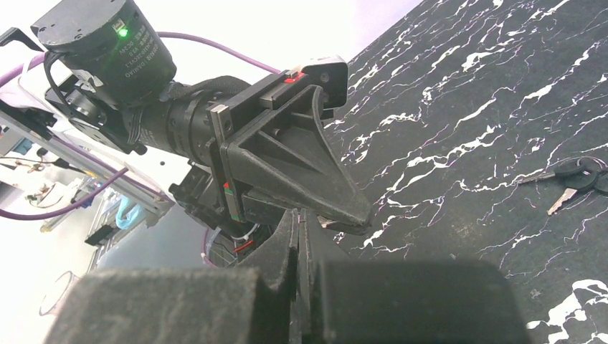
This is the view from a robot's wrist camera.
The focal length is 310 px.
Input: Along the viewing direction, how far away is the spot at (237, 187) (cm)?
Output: 18.3 centimeters
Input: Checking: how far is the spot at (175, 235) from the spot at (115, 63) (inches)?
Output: 22.0 inches
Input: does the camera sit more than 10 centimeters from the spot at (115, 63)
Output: yes
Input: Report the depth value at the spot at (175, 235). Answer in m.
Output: 0.675 meters
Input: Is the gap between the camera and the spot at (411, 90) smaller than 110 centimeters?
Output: yes
